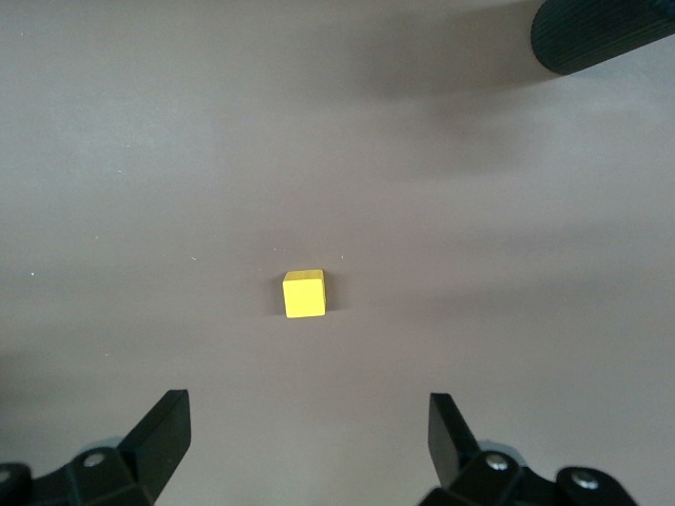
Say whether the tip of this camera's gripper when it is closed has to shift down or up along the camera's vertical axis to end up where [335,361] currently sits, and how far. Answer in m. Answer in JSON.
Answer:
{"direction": "down", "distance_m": 0.093}

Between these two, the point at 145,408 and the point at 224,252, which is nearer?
the point at 224,252

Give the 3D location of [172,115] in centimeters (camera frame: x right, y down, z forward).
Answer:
(-21.2, -17.6, 51.3)

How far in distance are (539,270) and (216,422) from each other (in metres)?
0.515

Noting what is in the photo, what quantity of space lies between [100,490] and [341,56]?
0.510 meters

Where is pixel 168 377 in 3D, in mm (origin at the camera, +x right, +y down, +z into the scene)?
(-249, 179, 588)

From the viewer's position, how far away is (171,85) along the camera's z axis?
1.661 ft

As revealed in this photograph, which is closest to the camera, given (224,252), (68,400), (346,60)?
(346,60)

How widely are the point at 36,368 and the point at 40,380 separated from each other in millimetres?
19

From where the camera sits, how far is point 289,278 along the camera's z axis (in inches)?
20.54

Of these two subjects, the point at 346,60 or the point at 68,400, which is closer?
the point at 346,60

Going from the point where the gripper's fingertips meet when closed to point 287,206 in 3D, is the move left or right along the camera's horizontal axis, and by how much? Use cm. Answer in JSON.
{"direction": "left", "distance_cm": 5.9}

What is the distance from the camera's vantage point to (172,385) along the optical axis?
59.0 cm

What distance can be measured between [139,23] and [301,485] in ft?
2.229

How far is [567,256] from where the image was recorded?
56.0cm

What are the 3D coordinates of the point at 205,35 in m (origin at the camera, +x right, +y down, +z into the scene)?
(-0.165, -0.269, 0.495)

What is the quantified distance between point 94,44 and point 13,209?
0.787 feet

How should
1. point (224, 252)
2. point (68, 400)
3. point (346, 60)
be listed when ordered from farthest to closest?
point (68, 400)
point (224, 252)
point (346, 60)

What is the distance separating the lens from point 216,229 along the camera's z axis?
1.786ft

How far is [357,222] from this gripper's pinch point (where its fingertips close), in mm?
397

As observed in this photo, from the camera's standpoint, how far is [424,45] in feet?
1.647

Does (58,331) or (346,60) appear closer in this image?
(346,60)

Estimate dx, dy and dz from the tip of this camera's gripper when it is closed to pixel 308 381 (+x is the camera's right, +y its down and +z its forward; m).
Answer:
(-0.035, 0.124, 0.428)

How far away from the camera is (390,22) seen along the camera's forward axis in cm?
49.6

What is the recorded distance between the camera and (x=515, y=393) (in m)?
0.602

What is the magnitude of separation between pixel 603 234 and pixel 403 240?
276mm

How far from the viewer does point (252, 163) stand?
20.77 inches
